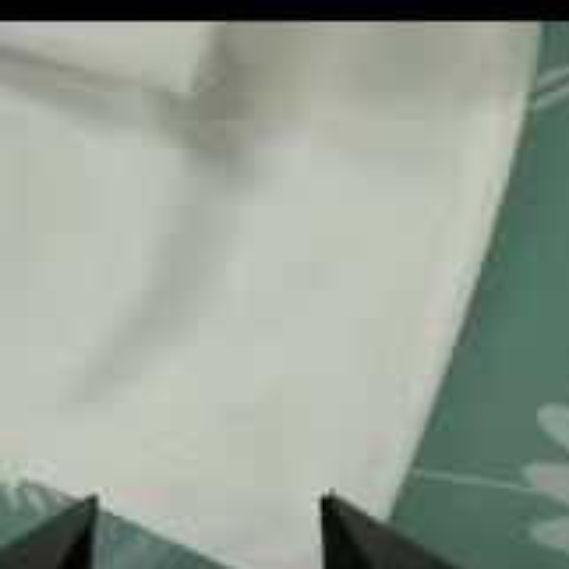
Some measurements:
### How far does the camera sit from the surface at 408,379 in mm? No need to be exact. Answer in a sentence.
The estimated depth of the surface at 408,379 from the camera is 247 mm.

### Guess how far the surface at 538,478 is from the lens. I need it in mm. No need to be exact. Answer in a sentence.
The z-distance from the camera to the surface at 538,478 is 238 mm.

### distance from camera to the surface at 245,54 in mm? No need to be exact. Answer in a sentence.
From the lens, the surface at 245,54 is about 232 mm away.

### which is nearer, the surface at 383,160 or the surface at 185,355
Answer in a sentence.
Between the surface at 383,160 and the surface at 185,355, the one closer to the camera is the surface at 383,160.

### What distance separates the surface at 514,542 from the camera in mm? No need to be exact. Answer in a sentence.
The picture puts the surface at 514,542 at a depth of 250 mm.

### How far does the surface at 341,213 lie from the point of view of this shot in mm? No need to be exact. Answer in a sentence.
The estimated depth of the surface at 341,213 from the camera is 237 mm.

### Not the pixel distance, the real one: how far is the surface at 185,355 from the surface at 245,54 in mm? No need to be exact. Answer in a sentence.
distance from the surface at 185,355 to the surface at 245,54 is roughly 108 mm

